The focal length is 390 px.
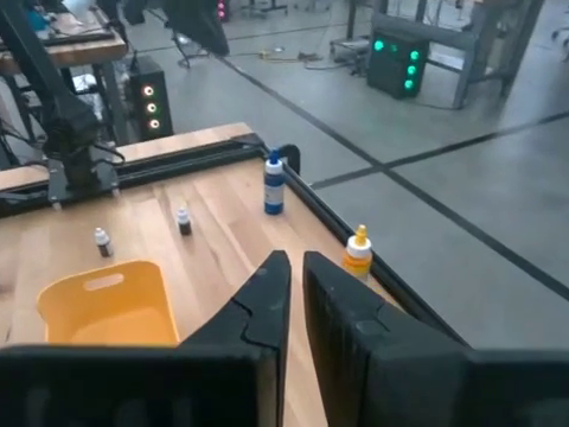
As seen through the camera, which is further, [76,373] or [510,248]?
[510,248]

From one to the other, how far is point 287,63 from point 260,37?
85.4cm

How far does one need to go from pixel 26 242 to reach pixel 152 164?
28.1 centimetres

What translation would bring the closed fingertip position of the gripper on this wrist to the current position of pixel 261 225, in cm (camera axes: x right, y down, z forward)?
(-4.3, 0.3, 54.6)

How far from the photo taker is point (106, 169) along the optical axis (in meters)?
0.743

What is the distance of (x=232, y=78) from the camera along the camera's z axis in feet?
13.099

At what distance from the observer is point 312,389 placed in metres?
0.422

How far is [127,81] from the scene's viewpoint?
2.616m

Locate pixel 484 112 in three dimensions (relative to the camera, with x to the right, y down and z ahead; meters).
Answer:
(1.612, -0.823, 3.237)

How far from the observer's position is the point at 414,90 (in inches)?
141.71

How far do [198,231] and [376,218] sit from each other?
59.93 inches

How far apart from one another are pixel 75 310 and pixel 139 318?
77 millimetres

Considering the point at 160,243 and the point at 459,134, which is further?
the point at 459,134

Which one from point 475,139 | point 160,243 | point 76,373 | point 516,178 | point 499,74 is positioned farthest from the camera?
point 499,74

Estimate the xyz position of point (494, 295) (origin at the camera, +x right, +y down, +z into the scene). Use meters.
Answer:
(0.845, 0.332, 1.614)

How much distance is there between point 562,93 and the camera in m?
3.550

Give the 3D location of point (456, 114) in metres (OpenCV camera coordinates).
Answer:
(1.382, -0.799, 3.205)

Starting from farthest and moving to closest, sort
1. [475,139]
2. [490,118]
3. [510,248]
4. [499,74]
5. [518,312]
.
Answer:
[499,74]
[490,118]
[475,139]
[510,248]
[518,312]

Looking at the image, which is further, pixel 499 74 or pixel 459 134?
pixel 499 74

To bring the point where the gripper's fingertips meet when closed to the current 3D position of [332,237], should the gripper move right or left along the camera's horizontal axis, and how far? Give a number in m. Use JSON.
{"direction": "right", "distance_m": 0.074}

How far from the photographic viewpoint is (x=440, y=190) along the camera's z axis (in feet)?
7.431

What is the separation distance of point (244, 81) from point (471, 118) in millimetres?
2141

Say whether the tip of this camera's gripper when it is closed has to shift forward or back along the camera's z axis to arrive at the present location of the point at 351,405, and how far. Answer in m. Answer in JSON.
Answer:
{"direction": "back", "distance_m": 0.037}

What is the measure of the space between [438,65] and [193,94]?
7.391 feet

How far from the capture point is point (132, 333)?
0.465 m

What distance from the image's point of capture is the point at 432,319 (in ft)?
1.590

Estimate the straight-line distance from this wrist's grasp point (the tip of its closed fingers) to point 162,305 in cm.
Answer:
41.3
